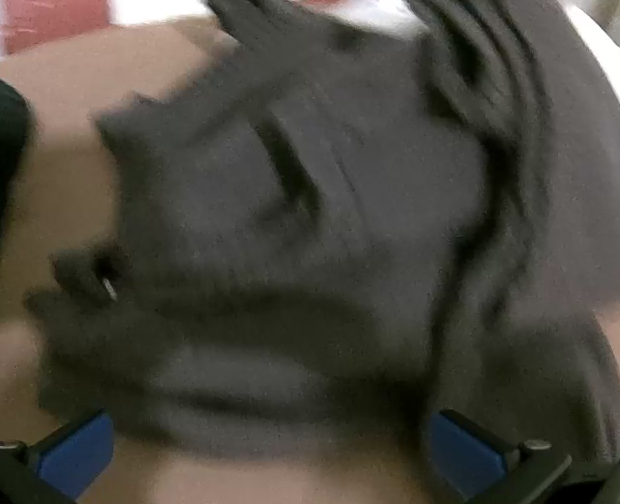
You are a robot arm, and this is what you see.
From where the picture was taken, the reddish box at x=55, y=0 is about 39.4 cm away.
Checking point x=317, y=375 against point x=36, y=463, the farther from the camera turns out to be point x=317, y=375.
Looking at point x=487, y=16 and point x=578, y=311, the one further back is point x=578, y=311.
